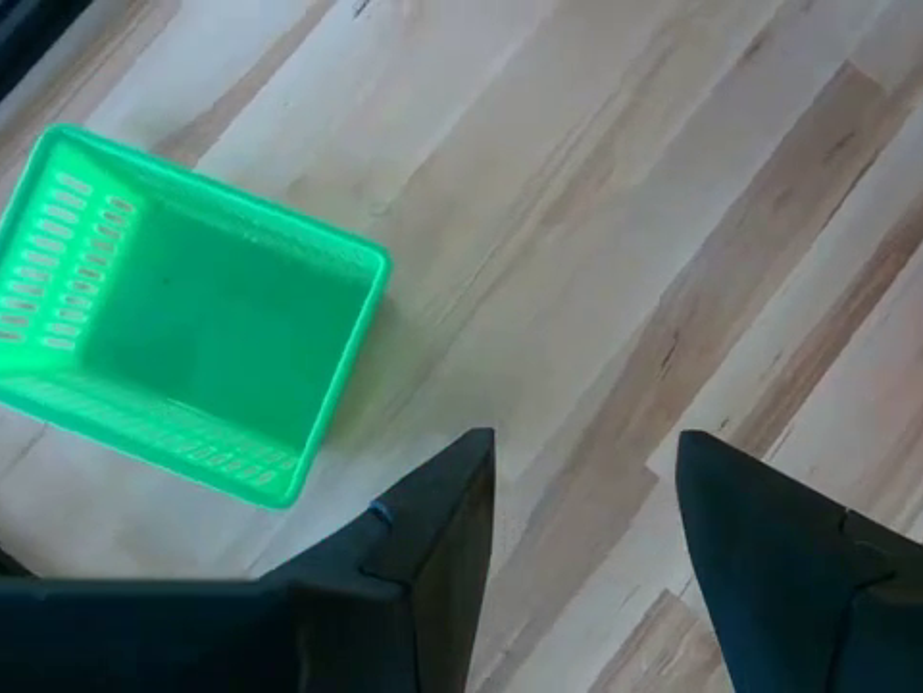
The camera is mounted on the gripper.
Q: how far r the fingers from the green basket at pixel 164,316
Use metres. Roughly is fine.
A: 0.28 m
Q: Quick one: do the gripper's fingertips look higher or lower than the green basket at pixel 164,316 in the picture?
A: lower
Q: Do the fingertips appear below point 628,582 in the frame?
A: no
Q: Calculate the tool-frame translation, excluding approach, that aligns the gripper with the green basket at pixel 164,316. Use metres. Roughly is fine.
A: left: 0.19 m; down: 0.03 m
